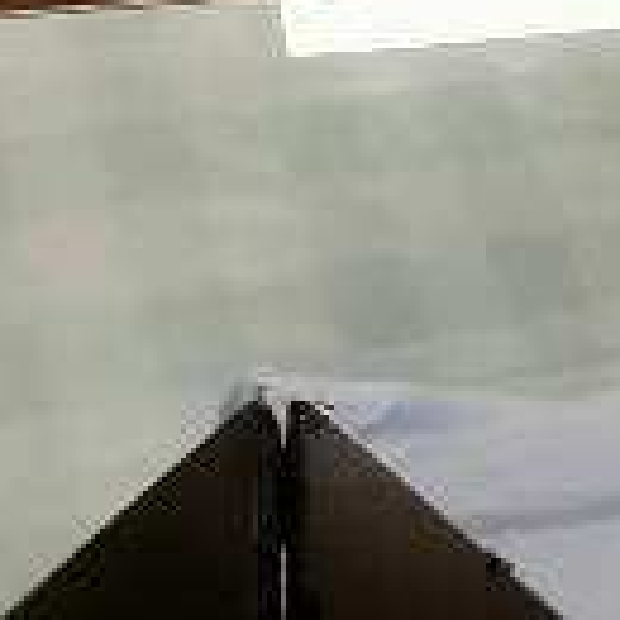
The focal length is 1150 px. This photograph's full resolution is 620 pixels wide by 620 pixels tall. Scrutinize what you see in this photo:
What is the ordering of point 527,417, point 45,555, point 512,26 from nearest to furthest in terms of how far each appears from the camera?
1. point 45,555
2. point 527,417
3. point 512,26

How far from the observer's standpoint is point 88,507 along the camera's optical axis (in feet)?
1.366

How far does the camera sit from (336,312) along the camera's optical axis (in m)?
0.471

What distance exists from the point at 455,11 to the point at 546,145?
3.13 inches

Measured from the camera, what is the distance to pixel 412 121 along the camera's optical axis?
51.8 centimetres

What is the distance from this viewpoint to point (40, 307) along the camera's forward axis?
1.444 ft

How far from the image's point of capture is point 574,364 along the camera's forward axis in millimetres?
488

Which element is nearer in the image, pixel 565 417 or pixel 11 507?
pixel 11 507

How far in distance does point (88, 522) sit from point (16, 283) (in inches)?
3.80

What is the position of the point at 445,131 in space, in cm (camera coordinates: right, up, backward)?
(6.2, 8.2, -52.1)

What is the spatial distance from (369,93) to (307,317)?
0.385 ft

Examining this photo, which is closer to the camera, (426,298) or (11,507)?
(11,507)

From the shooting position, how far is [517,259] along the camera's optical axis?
0.502 meters

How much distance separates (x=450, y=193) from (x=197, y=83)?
0.121 meters

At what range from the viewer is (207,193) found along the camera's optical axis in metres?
0.475

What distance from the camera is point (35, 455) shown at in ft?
1.373

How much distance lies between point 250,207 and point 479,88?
0.132 metres

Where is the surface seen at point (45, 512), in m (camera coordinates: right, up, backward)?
(-0.095, -0.073, -0.412)

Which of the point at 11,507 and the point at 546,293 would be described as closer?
the point at 11,507

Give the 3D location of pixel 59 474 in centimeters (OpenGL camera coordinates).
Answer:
(-9.1, -6.0, -41.8)

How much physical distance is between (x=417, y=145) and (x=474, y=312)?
0.271 ft

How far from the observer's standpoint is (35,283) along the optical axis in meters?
0.444

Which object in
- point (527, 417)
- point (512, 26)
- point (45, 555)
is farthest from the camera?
point (512, 26)
